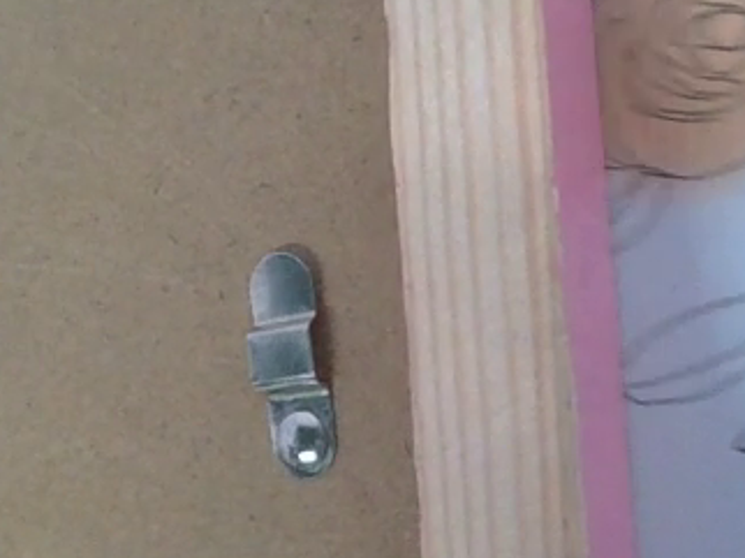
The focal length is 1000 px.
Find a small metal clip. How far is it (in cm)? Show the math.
Position in the image: (288, 383)
Endpoints: (271, 254), (304, 476)
Span in pixels = √((304 - 271)² + (476 - 254)²) = 224 px
Actual span ≈ 2.4 cm
Depth = focal length · actual span / span in pixels = 1000 · 2.4 / 224 = 10.7 cm
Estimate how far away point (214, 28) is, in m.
0.110
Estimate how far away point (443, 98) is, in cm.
8.9
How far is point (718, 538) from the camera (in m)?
0.100
